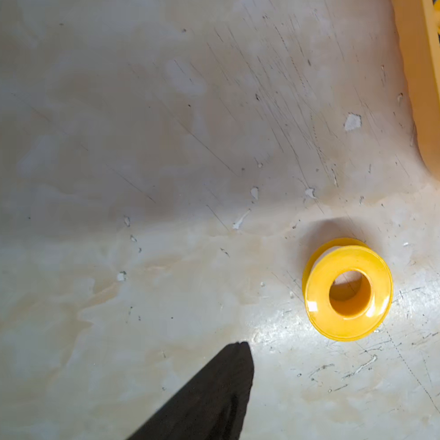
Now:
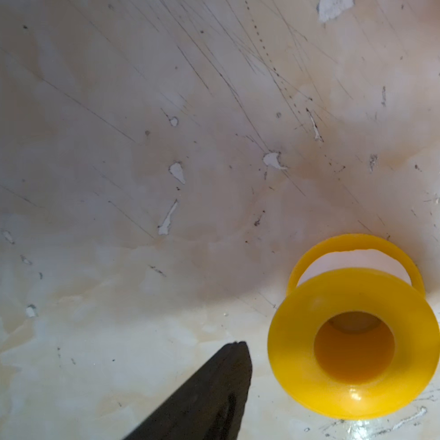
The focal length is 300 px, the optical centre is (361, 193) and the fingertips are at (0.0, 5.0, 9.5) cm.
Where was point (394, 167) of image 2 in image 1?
[371, 204]
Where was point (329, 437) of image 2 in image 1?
[313, 381]
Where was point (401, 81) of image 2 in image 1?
[378, 163]
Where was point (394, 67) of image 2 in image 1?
[376, 156]
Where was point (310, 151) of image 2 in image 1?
[330, 190]
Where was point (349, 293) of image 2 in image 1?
[352, 260]
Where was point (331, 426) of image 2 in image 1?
[316, 371]
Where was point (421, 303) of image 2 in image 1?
[385, 268]
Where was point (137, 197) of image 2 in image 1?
[225, 204]
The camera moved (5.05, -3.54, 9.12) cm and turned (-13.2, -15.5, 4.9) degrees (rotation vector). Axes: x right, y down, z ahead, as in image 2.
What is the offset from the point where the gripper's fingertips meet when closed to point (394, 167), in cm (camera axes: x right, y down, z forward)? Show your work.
Match in image 1: (371, 204)
Lens distortion: small
With the camera's turn undone = (371, 204) rotated by (13.2, 15.5, -4.9) degrees = (454, 128)
Parallax in x = 454 - 394 = 60 px
Pixels from centre = 454 - 361 = 93 px
Depth = (focal length * move right - pixels from centre * move ahead) / parallax = (300 * 5.05 - 93 * 9.12) / 60 = (1515 - 848.16) / 60 = 666.84 / 60 = 11.1 cm
Right of the camera = (x - centre x) * depth / focal length = (394 - 361) * 11.1 / 300 = 1.2 cm
Down from the camera = (y - centre y) * depth / focal length = (167 - 193) * 11.1 / 300 = -1.0 cm
Offset = (right, down, depth) - fingertips = (1.2, -1.0, 11.1) - (0.0, 5.0, 9.5) = (1.2, -6.0, 1.6) cm
Between the fingers? no
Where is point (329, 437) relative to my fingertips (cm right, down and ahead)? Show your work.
Match in image 1: (313, 381)
Lens distortion: small
With the camera's turn undone = (313, 381) rotated by (13.2, 15.5, -4.9) degrees = (407, 295)
Parallax in y = 295 - 437 = -142 px
Pixels from centre = 295 - 193 = 102 px
Depth = (focal length * move down - pixels from centre * move ahead) / parallax = (300 * (-3.54) - 102 * 9.12) / (-142) = (-1062 - 930.24) / (-142) = -1992.24 / (-142) = 14.0 cm
Right of the camera: about -1.5 cm
Down from the camera: about 10.7 cm
Offset = (right, down, depth) - fingertips = (-1.5, 10.7, 14.0) - (0.0, 5.0, 9.5) = (-1.5, 5.7, 4.5) cm
Between the fingers? no
